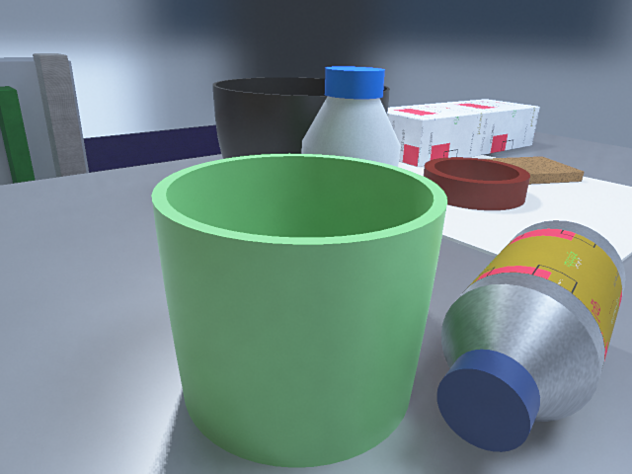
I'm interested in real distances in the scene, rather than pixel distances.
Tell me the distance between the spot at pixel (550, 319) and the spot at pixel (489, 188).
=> About 261 mm
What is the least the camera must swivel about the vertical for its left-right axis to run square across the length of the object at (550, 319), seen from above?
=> About 35 degrees
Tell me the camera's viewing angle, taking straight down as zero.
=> About 67 degrees
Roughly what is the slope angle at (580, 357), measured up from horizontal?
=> About 65 degrees
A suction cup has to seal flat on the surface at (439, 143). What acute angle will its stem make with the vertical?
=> About 90 degrees
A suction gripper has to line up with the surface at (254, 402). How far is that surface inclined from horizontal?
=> About 87 degrees
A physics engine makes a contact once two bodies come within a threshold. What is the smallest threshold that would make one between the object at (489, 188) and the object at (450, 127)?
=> About 53 mm
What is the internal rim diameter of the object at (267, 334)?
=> About 96 mm
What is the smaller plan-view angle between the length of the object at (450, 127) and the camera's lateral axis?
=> About 36 degrees
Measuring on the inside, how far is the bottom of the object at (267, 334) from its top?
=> About 85 mm
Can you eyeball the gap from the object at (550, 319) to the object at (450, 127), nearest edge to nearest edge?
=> About 295 mm
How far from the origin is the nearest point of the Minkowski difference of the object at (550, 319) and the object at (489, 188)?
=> About 159 mm
